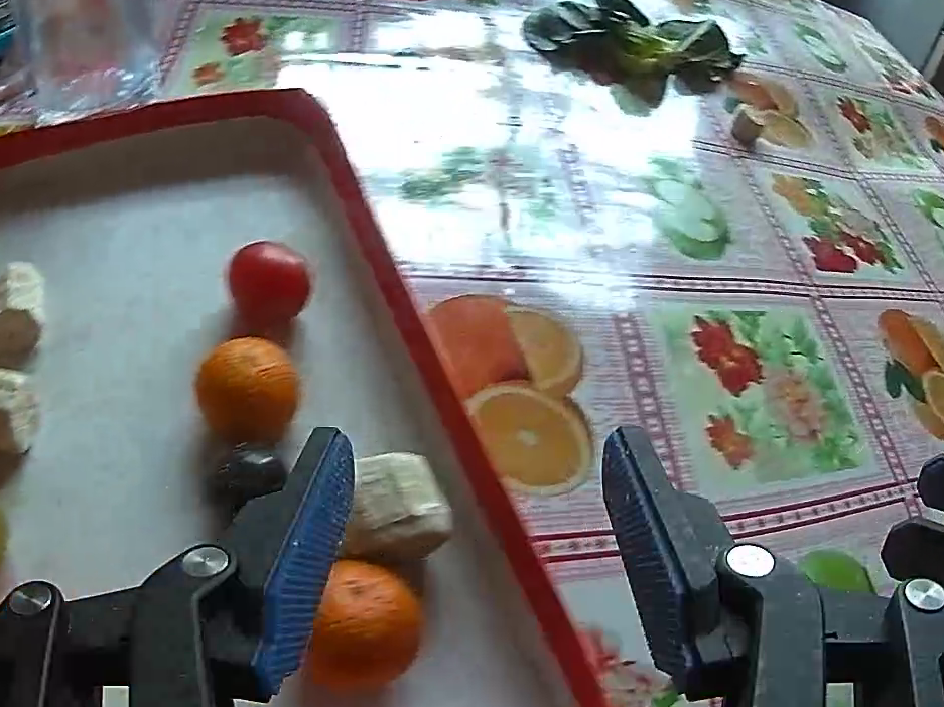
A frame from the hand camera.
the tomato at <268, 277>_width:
1.2 inches.
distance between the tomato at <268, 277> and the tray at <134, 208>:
3.9 inches.
